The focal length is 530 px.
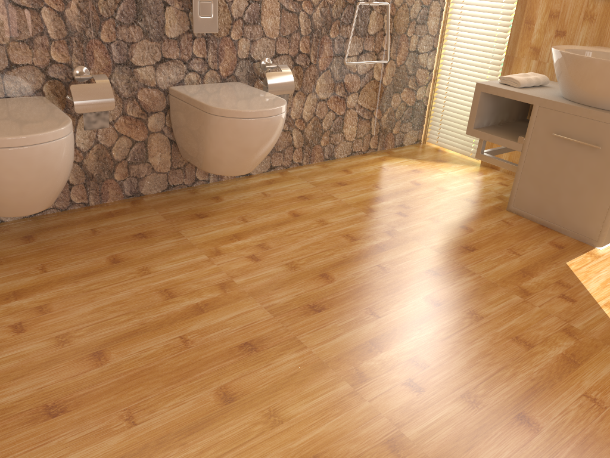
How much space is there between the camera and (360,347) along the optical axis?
1610 millimetres

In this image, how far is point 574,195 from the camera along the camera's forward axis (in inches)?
93.3

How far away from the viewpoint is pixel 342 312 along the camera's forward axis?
177cm

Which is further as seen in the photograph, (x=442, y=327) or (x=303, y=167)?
(x=303, y=167)

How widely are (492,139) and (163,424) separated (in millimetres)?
2074

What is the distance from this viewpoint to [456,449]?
1286 mm

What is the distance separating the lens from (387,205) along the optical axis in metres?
2.61

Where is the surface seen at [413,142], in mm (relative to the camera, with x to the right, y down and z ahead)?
(727, -576, 3534)

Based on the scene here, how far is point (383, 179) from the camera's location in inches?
116

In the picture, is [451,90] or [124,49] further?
[451,90]

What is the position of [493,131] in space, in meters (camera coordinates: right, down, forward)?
(0.96, -0.50, 2.69)

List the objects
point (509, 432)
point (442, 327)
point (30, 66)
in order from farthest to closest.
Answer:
point (30, 66) → point (442, 327) → point (509, 432)

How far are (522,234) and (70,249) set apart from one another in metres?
1.94

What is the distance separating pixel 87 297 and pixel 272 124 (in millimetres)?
966

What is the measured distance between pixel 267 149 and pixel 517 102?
4.88 feet

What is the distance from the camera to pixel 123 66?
7.20 ft

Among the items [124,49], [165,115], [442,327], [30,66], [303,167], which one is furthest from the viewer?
[303,167]

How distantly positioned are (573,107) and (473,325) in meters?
1.17

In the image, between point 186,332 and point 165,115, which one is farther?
point 165,115

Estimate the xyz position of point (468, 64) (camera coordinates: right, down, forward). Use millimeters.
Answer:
(992, -996, 3205)

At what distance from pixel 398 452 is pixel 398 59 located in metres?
2.45

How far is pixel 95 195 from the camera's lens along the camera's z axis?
92.1 inches

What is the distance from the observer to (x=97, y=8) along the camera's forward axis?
205 cm
